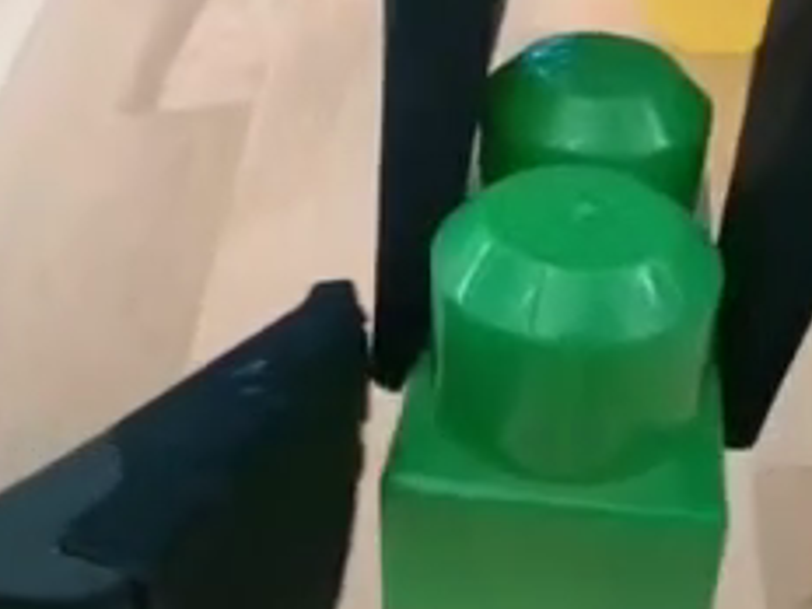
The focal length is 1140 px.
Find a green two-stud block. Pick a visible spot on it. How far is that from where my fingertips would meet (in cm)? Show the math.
Where the fingertips would meet: pixel (629, 360), depth ≈ 11.0 cm
Green two-stud block: pixel (558, 449), depth ≈ 9.5 cm
Ahead = object depth - fingertip depth = 9.5 - 11.0 = -1.5 cm
Right of the fingertips ≈ -0.7 cm
Down from the fingertips ≈ 0.5 cm
Straight-line distance = √(ahead² + right² + down²) = √((-1.5)² + (-0.7)² + 0.5²) = 1.7 cm
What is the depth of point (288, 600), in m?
0.081
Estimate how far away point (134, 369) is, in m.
0.289
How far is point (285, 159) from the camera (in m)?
0.330
